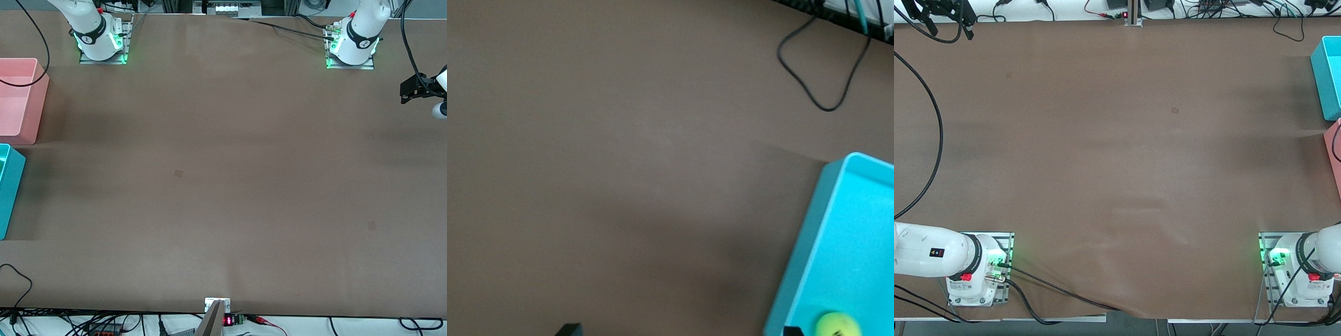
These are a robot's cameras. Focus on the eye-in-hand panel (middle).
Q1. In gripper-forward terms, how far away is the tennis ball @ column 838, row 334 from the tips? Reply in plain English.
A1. Around 335 millimeters to go.

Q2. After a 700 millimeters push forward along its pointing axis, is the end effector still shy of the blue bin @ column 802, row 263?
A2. no

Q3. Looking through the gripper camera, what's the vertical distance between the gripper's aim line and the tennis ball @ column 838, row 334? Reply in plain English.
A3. Nudge it 170 millimeters down.

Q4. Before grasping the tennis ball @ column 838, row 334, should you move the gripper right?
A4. yes

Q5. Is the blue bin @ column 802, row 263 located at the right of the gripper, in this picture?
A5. yes

